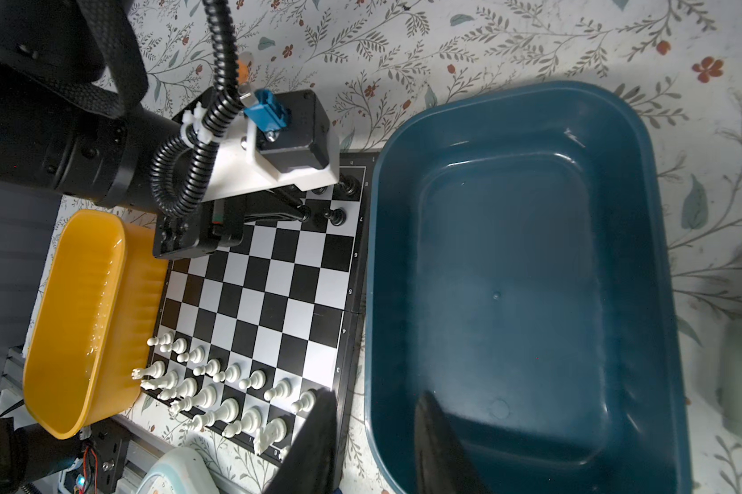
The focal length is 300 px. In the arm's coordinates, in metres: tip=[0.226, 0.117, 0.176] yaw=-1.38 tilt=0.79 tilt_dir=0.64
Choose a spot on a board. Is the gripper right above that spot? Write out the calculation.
Board: at (265, 301)
Going straight down, the gripper lands at: (457, 349)
Gap right in the picture ≈ -0.189 m
Gap up in the picture ≈ 0.038 m
Picture right, in the arm's axes = (cos(yaw), sin(yaw)) = (cos(-1.38), sin(-1.38)) = (0.190, -0.982)
Picture up, in the arm's axes = (-sin(yaw), cos(yaw)) = (0.982, 0.190)
Move = gap right × picture right + gap up × picture up = -0.189 × (0.190, -0.982) + 0.038 × (0.982, 0.190) = (0.001, 0.193) m
New position = tip + move = (0.226, 0.117) + (0.001, 0.193) = (0.227, 0.310) m
Distance to move = √(0.001² + 0.193²) = 0.193 m
Lined up (within 0.02 m)? 0.193 ≥ 0.02, so no
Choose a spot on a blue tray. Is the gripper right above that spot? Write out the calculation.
Blue tray: at (521, 312)
Going straight down, the gripper lands at: (457, 349)
Gap right in the picture ≈ 0.050 m
Gap up in the picture ≈ 0.026 m
Picture right, in the arm's axes = (cos(yaw), sin(yaw)) = (cos(-1.38), sin(-1.38)) = (0.190, -0.982)
Picture up, in the arm's axes = (-sin(yaw), cos(yaw)) = (0.982, 0.190)
Move = gap right × picture right + gap up × picture up = 0.050 × (0.190, -0.982) + 0.026 × (0.982, 0.190) = (0.035, -0.044) m
New position = tip + move = (0.226, 0.117) + (0.035, -0.044) = (0.261, 0.073) m
Distance to move = √(0.035² + (-0.044)²) = 0.056 m
Lined up (within 0.02 m)? 0.056 ≥ 0.02, so no
